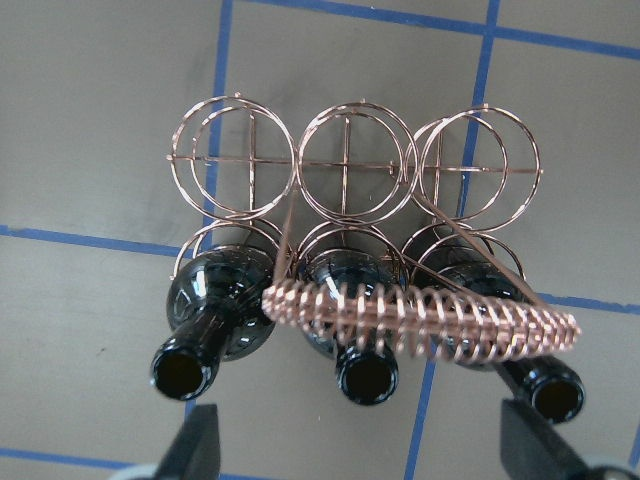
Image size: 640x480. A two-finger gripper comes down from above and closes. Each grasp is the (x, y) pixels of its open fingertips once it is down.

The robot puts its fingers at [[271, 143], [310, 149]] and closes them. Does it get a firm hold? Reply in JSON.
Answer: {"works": true}

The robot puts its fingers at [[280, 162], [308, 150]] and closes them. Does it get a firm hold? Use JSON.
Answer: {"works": true}

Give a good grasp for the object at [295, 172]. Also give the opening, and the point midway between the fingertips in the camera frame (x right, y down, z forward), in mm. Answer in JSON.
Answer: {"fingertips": [[276, 154], [314, 147]], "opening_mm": 28, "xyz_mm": [-23, -65, 348]}

